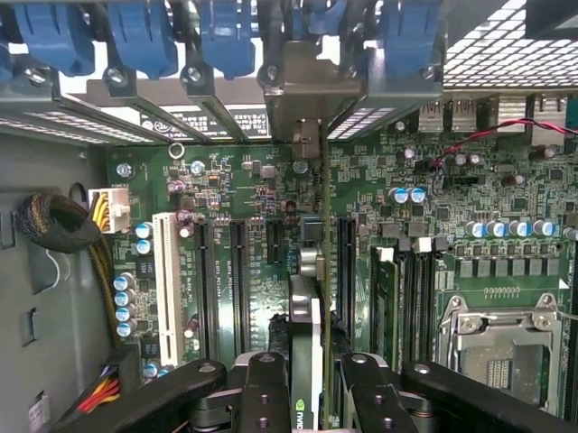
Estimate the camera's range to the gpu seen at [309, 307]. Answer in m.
Somewhere near 0.134 metres.

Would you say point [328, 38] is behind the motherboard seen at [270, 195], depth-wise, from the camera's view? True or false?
false

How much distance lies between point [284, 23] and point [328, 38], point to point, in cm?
Just about 1.2 centimetres.

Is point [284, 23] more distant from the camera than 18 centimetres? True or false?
false

